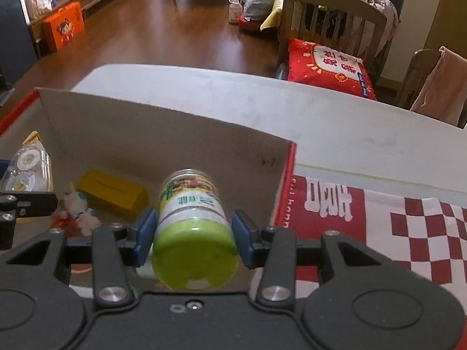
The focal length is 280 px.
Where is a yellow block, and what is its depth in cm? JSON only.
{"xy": [113, 191], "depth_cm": 27.3}
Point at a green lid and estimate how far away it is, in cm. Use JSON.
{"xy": [192, 230], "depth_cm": 11.2}
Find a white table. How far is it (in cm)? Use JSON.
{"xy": [331, 119], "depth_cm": 39.6}
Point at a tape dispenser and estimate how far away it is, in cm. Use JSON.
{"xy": [28, 169], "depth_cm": 19.7}
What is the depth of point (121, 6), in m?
2.90
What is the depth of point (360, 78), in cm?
85.2
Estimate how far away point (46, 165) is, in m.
0.20
